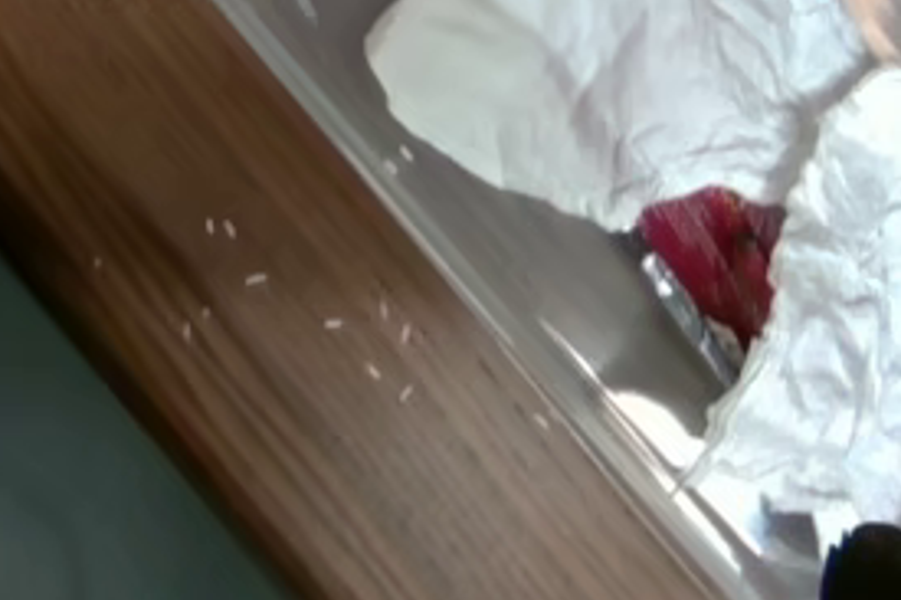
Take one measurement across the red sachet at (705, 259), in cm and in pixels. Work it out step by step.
Real span ≈ 3.3 cm
Opposite edges: (692, 300), (728, 191)
Span in the image = √((728 - 692)² + (300 - 191)²) = 115 px
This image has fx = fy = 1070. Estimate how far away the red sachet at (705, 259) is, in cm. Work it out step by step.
Distance = focal length × real span / span in the image = 1070 × 3.3 / 115 = 30.7 cm
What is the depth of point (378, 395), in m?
0.347
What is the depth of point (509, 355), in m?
0.343
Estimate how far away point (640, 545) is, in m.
0.341
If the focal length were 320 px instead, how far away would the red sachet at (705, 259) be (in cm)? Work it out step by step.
Distance = focal length × real span / span in the image = 320 × 3.3 / 115 = 9.2 cm
